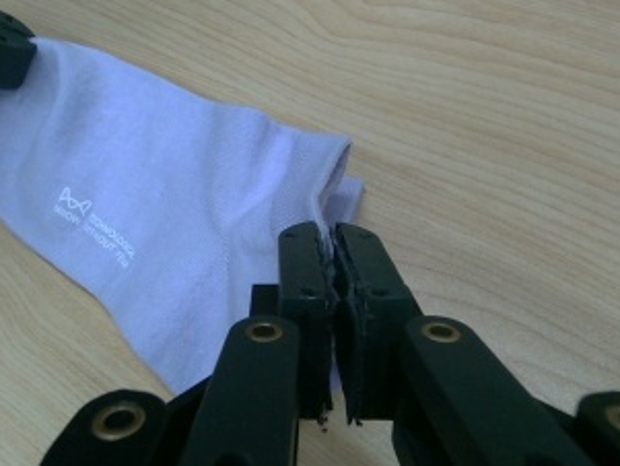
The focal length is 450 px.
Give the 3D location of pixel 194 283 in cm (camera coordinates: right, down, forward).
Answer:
(-3.5, 1.5, 13.4)

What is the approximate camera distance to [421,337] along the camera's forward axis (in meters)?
0.070

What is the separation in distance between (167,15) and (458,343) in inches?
8.57

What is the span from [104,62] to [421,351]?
0.171 metres

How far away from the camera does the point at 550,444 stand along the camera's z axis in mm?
50

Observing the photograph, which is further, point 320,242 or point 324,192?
point 324,192

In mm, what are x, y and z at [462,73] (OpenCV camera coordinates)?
(62, -66, 187)

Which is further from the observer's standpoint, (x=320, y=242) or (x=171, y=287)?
(x=171, y=287)

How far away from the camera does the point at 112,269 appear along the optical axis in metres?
0.155

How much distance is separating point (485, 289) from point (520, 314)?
1.2 centimetres

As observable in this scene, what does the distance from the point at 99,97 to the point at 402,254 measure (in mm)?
131

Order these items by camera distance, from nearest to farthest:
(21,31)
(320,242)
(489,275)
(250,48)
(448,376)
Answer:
(448,376)
(320,242)
(489,275)
(21,31)
(250,48)

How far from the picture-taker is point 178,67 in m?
0.204

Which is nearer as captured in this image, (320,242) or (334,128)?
(320,242)

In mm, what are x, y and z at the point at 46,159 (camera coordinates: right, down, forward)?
(-103, -29, 169)

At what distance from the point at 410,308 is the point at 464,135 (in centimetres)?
11.6

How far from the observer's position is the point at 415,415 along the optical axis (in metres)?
0.070

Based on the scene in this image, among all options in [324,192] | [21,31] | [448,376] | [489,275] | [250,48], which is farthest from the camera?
[250,48]

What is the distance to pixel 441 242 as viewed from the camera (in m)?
0.156

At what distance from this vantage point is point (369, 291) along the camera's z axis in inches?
3.06

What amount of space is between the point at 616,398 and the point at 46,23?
0.278m

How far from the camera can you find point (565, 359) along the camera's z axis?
0.137 metres

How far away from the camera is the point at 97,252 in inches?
6.23
